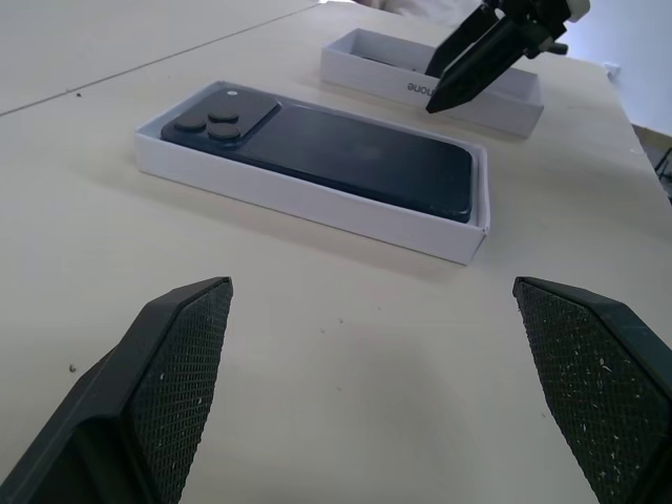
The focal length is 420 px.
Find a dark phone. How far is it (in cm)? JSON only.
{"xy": [255, 128], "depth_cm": 21.2}
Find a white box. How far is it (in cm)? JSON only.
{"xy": [452, 240], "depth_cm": 18.4}
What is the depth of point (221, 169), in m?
0.190
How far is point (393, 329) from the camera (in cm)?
15.7
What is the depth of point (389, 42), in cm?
38.7
